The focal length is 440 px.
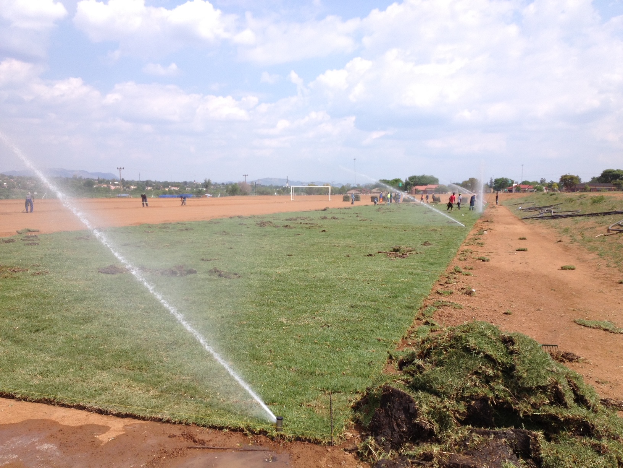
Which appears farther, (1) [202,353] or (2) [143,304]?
(2) [143,304]

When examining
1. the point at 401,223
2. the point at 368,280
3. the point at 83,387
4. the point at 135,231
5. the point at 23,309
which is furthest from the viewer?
the point at 401,223

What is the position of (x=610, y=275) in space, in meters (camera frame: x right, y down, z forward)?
(9.36, 1.28, 13.71)

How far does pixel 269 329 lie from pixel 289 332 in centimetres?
44

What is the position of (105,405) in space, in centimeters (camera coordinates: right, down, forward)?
(-261, 217, 554)

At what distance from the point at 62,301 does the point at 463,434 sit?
8938 mm

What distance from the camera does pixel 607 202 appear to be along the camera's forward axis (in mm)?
34219

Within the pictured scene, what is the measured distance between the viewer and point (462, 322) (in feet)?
28.9

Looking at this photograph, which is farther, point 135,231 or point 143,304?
point 135,231

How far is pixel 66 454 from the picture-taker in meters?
4.73

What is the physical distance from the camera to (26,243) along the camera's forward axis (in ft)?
61.0

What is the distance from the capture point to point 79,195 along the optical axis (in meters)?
16.5

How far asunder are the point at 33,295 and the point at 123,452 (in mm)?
7175

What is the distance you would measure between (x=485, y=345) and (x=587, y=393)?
3.97ft

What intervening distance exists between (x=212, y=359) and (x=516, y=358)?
14.3ft

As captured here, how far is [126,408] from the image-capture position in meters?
5.49

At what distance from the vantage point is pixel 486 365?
5172 millimetres

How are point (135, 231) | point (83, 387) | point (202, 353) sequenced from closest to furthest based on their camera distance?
point (83, 387) → point (202, 353) → point (135, 231)

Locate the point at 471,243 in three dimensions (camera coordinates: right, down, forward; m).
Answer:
(7.80, 0.46, 21.38)

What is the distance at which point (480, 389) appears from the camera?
4.95 meters

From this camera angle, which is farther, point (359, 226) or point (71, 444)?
point (359, 226)

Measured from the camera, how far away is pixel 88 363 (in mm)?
6676

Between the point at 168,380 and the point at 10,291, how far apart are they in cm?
687
